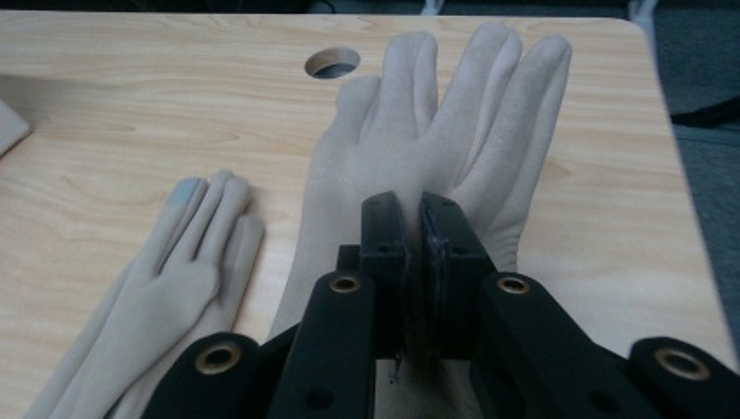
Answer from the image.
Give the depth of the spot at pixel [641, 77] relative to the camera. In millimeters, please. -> 273 mm
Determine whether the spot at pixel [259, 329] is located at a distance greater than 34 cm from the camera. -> No
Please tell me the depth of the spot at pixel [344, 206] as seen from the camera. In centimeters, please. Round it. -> 11 cm
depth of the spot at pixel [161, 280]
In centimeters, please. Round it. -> 21 cm
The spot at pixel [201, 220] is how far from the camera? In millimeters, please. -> 228 mm
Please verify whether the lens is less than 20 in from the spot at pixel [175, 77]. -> Yes
